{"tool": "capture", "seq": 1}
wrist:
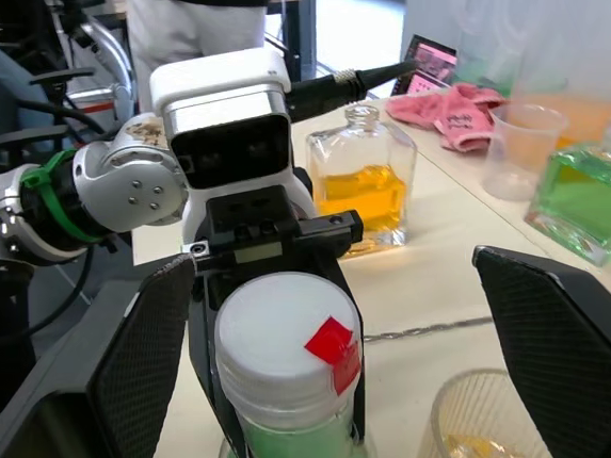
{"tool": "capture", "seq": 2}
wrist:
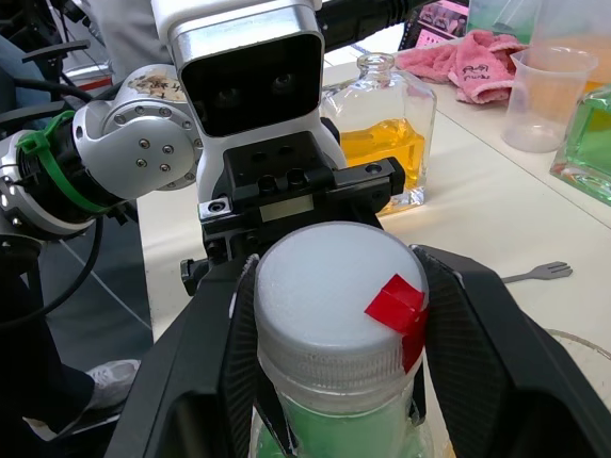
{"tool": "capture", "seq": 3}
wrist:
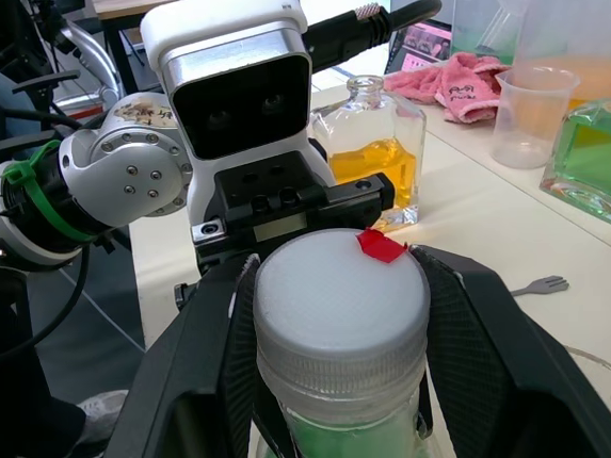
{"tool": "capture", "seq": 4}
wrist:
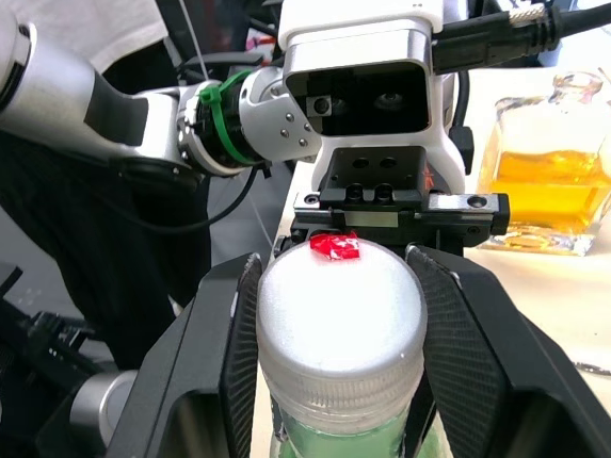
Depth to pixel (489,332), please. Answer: 2.6 inches
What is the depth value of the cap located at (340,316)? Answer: 3.3 inches
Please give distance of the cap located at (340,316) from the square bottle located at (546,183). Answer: 11.4 inches
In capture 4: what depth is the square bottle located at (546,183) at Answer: 12.3 inches
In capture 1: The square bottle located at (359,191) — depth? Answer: 15.0 inches
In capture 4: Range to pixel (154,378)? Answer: 2.4 inches
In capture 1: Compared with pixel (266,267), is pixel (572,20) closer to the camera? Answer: no
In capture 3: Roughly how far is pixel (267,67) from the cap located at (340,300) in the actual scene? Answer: 2.5 inches
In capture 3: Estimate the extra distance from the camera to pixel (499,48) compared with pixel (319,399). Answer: 20.7 inches
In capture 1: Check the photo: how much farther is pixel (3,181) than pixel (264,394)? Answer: 6.2 inches
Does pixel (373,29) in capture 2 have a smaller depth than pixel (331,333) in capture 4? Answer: no
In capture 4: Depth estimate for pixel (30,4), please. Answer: 17.4 inches
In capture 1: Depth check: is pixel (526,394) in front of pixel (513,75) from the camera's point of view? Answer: yes
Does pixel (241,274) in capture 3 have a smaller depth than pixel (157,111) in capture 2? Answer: yes
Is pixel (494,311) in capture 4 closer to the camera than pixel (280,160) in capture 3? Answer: yes
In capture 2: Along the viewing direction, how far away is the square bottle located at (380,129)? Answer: 13.9 inches
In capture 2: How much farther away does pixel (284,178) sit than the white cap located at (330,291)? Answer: 2.1 inches
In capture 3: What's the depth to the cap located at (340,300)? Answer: 3.3 inches
